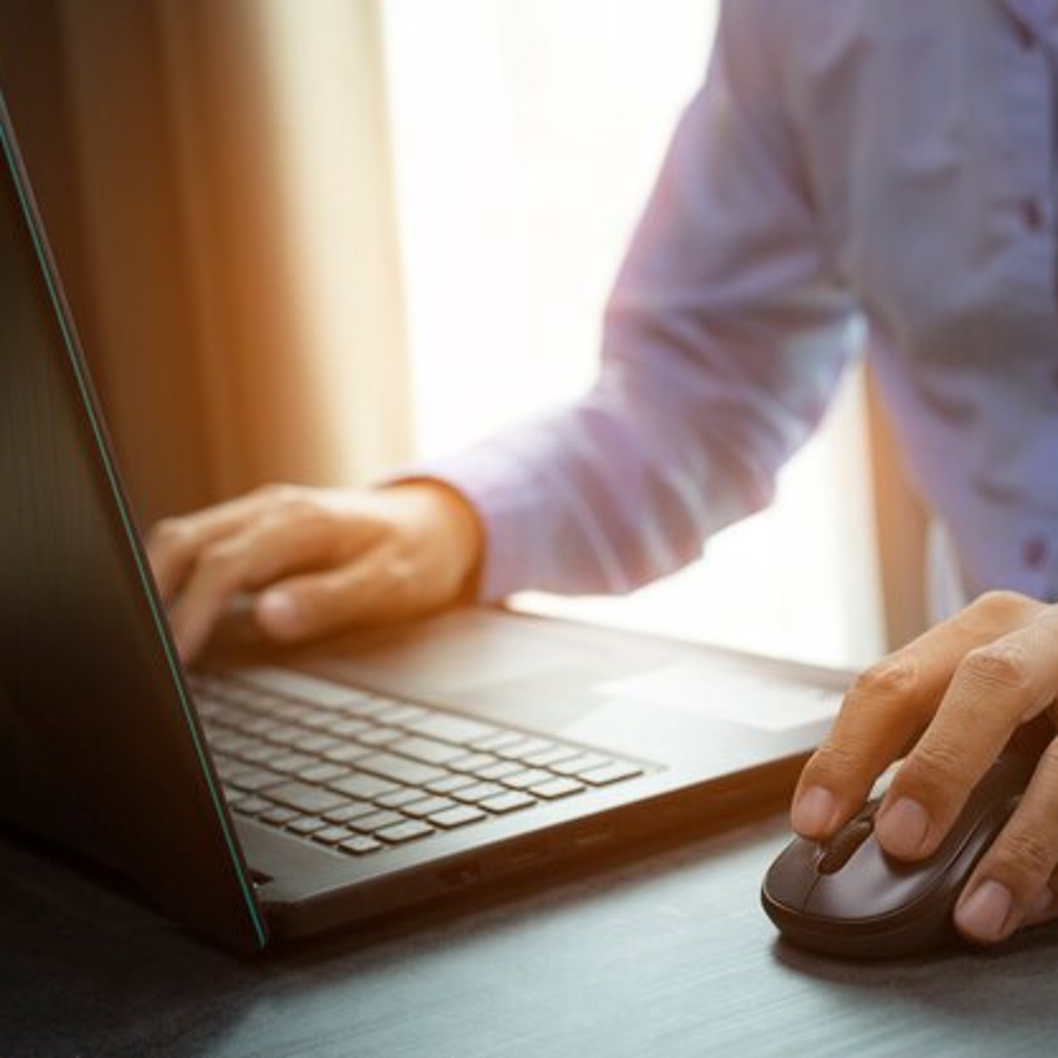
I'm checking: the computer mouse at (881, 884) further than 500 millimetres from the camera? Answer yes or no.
yes

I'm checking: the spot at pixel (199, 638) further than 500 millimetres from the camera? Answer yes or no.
yes

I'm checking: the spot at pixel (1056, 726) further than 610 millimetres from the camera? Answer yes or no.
yes

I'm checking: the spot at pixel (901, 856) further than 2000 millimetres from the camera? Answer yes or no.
no

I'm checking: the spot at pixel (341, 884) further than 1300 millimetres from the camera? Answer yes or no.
no

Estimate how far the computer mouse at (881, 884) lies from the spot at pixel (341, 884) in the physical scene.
That's roughly 165 millimetres.

